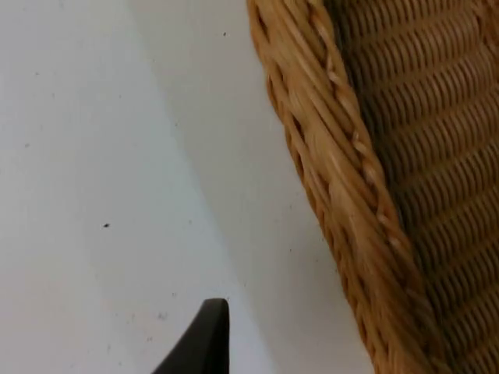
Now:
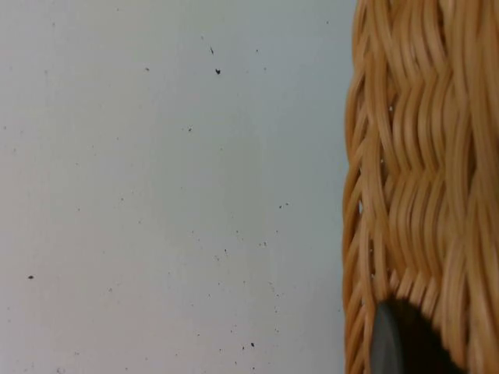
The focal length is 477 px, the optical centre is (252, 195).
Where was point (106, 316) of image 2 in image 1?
[206, 248]
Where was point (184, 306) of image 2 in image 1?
[281, 222]
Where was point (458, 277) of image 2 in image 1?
moved
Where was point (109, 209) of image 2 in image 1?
[177, 137]
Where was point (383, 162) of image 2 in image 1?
moved
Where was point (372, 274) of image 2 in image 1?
moved
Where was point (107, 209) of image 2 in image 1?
[175, 137]
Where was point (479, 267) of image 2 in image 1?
moved
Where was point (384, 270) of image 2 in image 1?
moved
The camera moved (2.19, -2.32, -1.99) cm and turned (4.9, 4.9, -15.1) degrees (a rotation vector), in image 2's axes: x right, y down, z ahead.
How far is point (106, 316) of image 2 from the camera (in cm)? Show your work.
Match in image 1: (206, 248)
Lens distortion: small
With the camera's turn undone = (206, 248) rotated by (-4.9, -4.9, 15.1) degrees = (146, 271)
Shift in y = 271 - 316 = -45 px
Pixels from centre = 271 - 195 = 76 px
Depth = (focal length · move down - pixels from centre · move ahead) / shift = (477 · (-2.32) - 76 · (-1.99)) / (-45) = (-1106.64 - (-151.24)) / (-45) = -955.4 / (-45) = 21.2 cm
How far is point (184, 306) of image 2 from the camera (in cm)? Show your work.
Match in image 1: (281, 222)
Lens distortion: small
With the camera's turn undone = (281, 222) rotated by (-4.9, -4.9, 15.1) degrees = (227, 264)
Shift in x = 227 - 184 = 43 px
Pixels from centre = 227 - 252 = -25 px
Depth = (focal length · move right - pixels from centre · move ahead) / shift = (477 · 2.19 - (-25) · (-1.99)) / 43 = (1044.63 - 49.75) / 43 = 994.88 / 43 = 23.1 cm
